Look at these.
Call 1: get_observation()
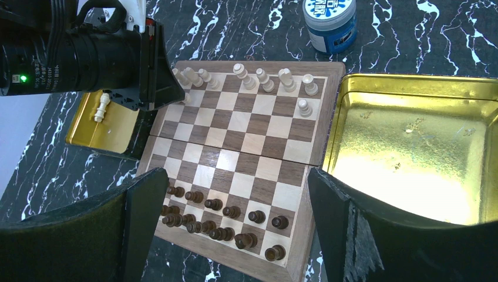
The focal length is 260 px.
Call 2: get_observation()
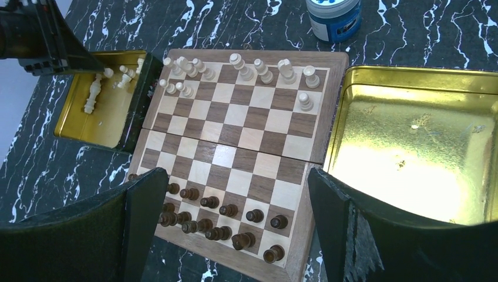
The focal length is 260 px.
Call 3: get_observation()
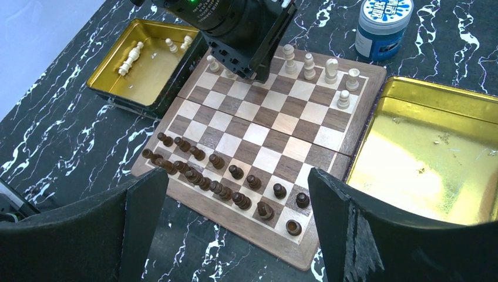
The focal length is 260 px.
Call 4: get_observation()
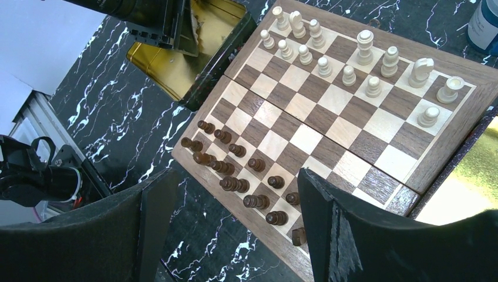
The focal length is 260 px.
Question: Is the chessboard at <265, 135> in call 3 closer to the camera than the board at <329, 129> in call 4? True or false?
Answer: False.

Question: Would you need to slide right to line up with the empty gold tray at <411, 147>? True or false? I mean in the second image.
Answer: True.

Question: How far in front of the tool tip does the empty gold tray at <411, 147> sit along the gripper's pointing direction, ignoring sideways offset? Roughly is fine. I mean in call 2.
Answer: 90 mm.

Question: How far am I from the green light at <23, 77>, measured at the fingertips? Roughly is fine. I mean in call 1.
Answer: 182 mm.

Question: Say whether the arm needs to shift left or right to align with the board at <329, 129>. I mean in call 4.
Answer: Right.

